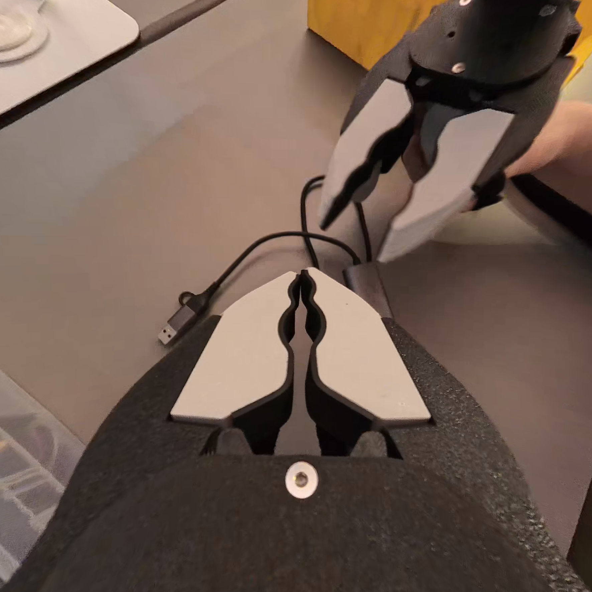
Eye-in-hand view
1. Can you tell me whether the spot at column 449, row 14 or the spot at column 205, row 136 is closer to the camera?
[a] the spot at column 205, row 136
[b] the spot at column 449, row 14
[b]
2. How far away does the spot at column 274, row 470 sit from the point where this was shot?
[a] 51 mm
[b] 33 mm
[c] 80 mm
[a]
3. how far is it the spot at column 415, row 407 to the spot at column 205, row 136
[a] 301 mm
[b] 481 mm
[a]
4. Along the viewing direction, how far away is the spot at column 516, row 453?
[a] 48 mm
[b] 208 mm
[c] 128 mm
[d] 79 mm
[b]
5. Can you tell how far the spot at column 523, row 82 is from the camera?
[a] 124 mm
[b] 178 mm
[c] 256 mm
[a]
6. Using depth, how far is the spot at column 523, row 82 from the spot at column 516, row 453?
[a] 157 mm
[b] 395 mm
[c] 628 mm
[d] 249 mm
[d]
